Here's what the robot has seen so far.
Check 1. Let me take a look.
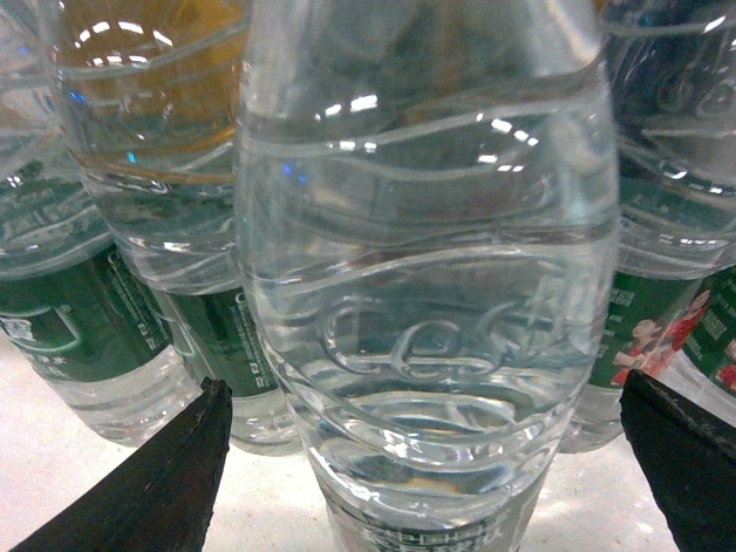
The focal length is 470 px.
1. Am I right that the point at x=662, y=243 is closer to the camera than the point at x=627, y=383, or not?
No.
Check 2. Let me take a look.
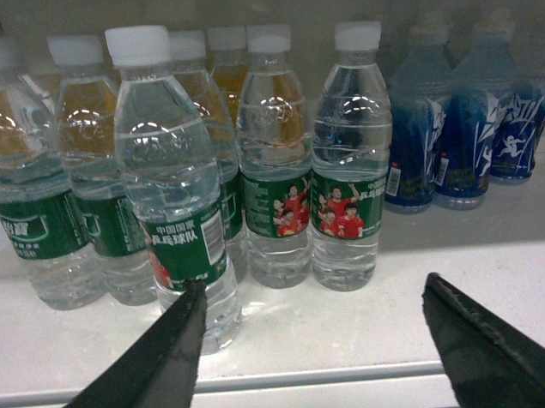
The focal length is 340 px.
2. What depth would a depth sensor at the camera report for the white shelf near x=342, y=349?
Around 268 millimeters.
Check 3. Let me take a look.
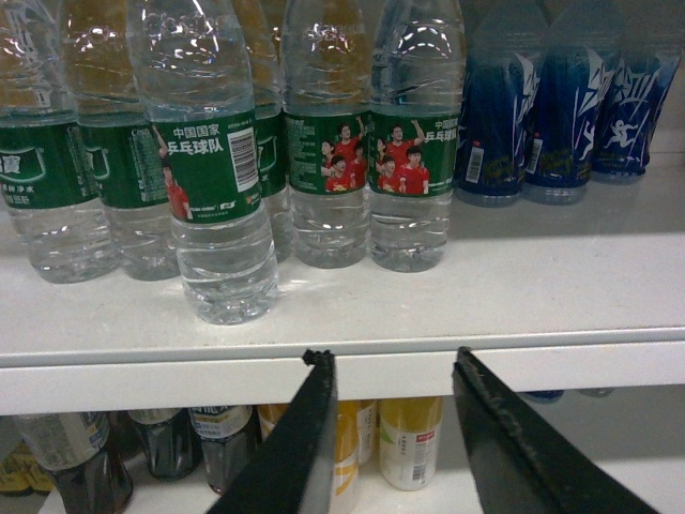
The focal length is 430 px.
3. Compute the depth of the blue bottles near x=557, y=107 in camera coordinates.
Around 420 millimeters.
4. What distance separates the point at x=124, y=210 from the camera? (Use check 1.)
Around 125 millimeters.
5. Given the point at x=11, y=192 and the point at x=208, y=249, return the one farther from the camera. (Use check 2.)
The point at x=11, y=192.
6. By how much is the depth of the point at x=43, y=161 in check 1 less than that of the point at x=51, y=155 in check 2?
133 millimeters.
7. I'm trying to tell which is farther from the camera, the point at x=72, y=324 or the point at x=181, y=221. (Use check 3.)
The point at x=72, y=324.
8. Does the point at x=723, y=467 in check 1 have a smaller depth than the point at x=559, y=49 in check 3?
Yes.
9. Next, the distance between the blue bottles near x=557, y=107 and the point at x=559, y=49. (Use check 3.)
Around 52 millimeters.
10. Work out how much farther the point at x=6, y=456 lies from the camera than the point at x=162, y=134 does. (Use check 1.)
Around 113 millimeters.
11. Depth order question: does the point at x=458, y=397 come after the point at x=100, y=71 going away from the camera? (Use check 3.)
No.
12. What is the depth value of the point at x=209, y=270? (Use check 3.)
Around 255 millimeters.
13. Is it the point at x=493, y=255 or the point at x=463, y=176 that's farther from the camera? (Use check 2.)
The point at x=463, y=176.
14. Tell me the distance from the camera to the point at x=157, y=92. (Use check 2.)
Around 190 millimeters.
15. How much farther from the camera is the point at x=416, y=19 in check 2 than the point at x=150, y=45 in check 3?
201 millimeters.
